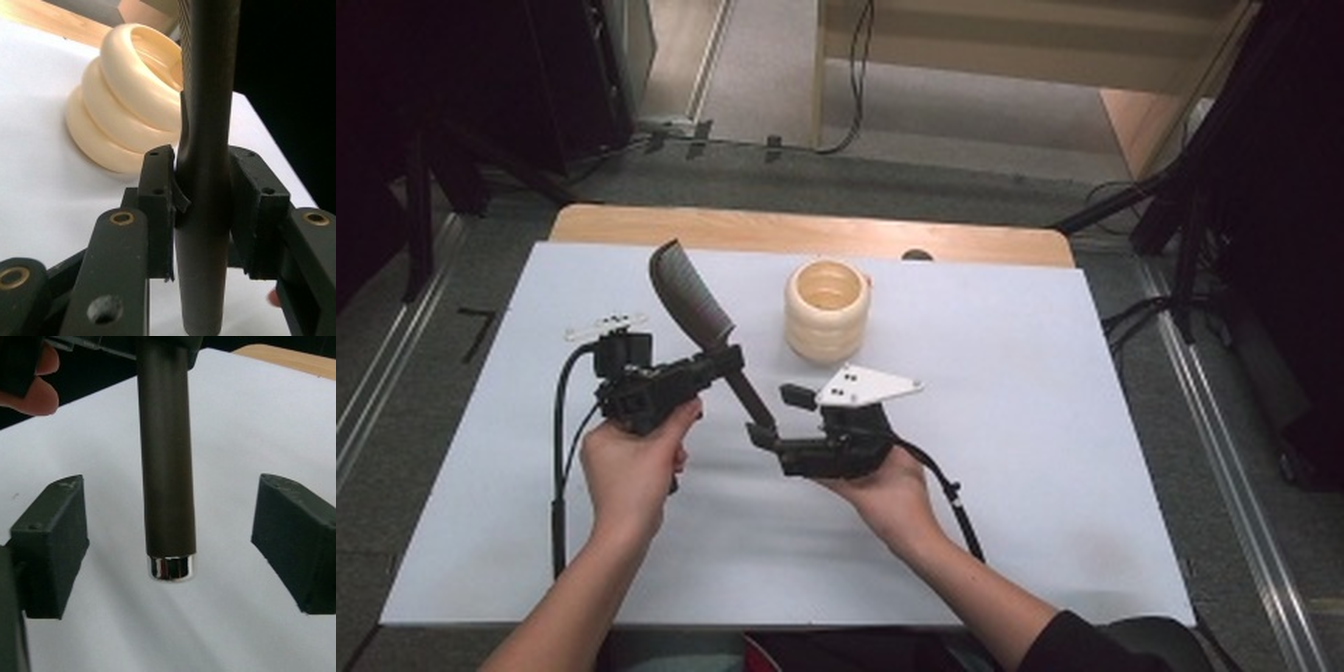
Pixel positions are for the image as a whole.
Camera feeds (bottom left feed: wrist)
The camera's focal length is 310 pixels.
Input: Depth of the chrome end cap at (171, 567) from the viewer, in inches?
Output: 4.2 inches from the camera.
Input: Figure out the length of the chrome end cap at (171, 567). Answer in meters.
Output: I'd put the chrome end cap at (171, 567) at 0.014 meters.
